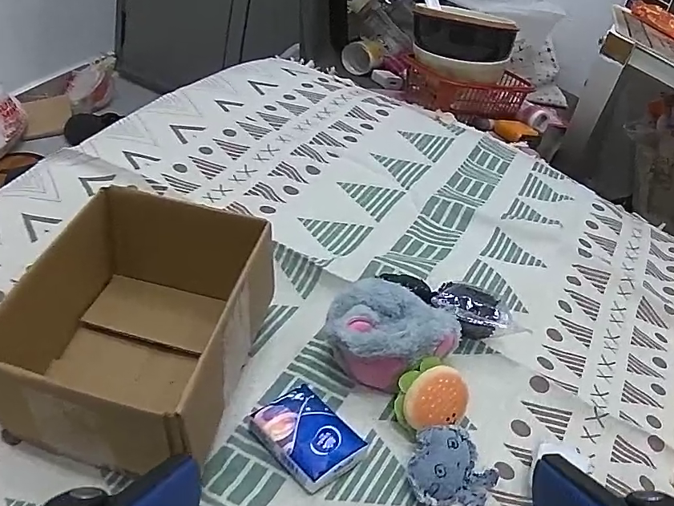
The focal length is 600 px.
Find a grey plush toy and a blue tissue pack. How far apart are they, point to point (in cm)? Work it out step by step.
Grey plush toy: pixel (444, 474), depth ≈ 39.9 cm
Blue tissue pack: pixel (310, 442), depth ≈ 39.4 cm
Offset in the image plane ≈ 9.4 cm
Depth offset = 39.9 - 39.4 = 0.5 cm
Distance = √(offset in the image plane² + depth offset²) = √(9.4² + 0.5²) = 9.4 cm
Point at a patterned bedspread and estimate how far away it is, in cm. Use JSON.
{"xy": [653, 358], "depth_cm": 56.8}
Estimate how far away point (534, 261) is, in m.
0.617
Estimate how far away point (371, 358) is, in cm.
42.4
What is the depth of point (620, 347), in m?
0.567
